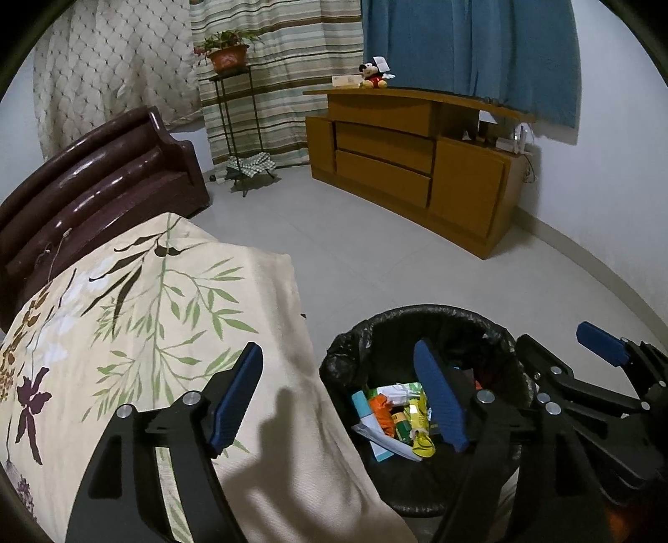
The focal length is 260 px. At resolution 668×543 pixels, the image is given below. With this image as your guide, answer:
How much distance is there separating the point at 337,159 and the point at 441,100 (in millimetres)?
831

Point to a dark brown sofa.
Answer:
(104, 176)

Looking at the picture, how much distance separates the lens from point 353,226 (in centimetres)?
132.1

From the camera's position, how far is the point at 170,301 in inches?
7.47

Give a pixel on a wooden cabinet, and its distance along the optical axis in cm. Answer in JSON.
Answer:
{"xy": [417, 167], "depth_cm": 107.9}

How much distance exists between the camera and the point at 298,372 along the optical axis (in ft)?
0.509

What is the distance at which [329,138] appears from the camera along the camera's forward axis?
4.650 feet

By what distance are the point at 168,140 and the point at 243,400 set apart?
2.143 m

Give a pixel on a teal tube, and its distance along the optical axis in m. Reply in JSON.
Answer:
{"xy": [361, 407], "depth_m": 0.267}

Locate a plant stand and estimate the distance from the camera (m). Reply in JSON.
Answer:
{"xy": [231, 72], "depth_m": 1.220}

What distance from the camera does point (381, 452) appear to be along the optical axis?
9.35 inches

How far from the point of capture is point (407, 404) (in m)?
0.297

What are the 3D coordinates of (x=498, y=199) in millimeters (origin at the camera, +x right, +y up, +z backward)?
(652, 330, -855)

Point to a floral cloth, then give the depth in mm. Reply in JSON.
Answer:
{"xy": [145, 313], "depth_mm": 181}

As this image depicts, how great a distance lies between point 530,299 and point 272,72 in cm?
223.0

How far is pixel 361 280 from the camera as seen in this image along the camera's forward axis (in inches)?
40.86

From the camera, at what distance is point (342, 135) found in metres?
1.329

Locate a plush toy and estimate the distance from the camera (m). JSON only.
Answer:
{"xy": [373, 75], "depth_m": 1.081}

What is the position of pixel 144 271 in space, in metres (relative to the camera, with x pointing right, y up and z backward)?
(-0.225, 0.011, -0.237)

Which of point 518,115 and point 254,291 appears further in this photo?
point 518,115

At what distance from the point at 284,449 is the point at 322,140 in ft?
5.542

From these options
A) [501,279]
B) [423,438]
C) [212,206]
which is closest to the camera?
[423,438]

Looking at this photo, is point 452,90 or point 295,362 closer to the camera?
point 295,362
